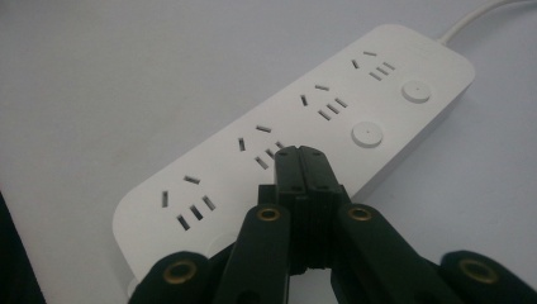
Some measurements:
Question: From which side of the photo should a sideways-moving cover start so that the button at x=367, y=134 stays visible longer than the strip, left or right?
Answer: Left

Question: If the photo were rotated 90 degrees counterclockwise, would the strip appear above or below the button at x=367, y=134?
Answer: Below

